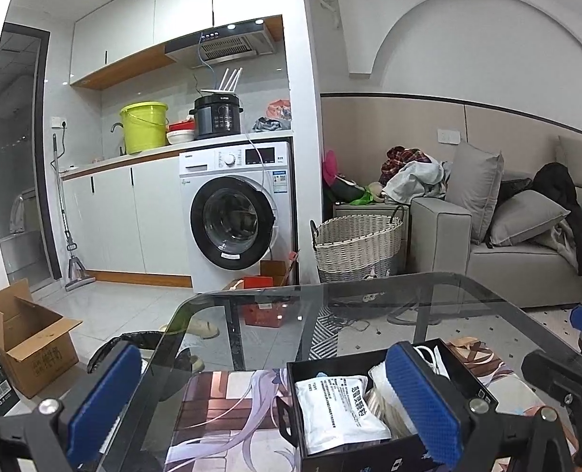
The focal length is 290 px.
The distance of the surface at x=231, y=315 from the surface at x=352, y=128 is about 1.6 m.
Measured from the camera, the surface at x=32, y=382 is 0.7 m away.
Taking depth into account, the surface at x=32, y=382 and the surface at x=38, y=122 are 1.9 m apart.
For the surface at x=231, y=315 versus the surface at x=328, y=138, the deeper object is the surface at x=328, y=138.
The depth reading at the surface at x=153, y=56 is 1.7 m.
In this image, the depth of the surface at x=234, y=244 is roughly 1.5 m.
